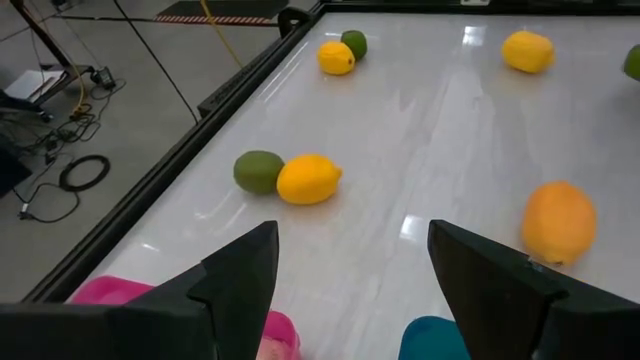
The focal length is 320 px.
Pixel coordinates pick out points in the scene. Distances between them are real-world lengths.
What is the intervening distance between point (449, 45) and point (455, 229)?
0.54 m

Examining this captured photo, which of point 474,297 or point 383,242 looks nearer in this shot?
point 474,297

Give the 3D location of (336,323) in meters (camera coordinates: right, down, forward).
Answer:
(0.012, 0.120, 0.276)

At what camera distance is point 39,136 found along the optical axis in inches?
83.06

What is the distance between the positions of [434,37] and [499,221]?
39.1 centimetres

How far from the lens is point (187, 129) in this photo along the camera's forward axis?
76.57 inches

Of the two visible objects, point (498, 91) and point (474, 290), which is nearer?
point (474, 290)

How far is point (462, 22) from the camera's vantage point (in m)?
0.59

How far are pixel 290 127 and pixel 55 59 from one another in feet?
10.70

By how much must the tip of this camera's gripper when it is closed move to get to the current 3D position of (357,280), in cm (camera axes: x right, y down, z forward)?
(2.2, 7.0, 18.9)

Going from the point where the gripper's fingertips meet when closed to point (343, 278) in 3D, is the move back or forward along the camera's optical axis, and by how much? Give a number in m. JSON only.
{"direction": "forward", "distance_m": 0.192}

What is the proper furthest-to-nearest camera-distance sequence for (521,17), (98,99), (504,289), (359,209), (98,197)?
1. (98,99)
2. (98,197)
3. (521,17)
4. (359,209)
5. (504,289)

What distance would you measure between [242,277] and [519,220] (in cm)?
31.7

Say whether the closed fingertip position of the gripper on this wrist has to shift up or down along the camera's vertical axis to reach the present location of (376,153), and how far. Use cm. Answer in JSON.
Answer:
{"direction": "up", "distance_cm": 5.6}

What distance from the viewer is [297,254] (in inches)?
12.82

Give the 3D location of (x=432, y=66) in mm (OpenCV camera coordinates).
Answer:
(173, -184, 509)

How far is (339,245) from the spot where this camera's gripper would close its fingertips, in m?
0.22

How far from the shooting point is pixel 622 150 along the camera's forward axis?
1.138ft

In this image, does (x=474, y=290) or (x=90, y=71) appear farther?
(x=90, y=71)

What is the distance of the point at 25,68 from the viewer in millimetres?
2600

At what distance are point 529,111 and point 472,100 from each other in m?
0.07

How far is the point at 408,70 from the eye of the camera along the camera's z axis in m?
0.51

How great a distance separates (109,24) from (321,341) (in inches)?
166.64

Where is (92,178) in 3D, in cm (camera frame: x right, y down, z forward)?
(-127.0, -2.6, 177.1)

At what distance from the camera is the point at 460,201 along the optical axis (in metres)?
0.34

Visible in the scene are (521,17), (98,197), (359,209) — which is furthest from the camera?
(98,197)

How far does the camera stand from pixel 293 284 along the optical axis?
305 mm
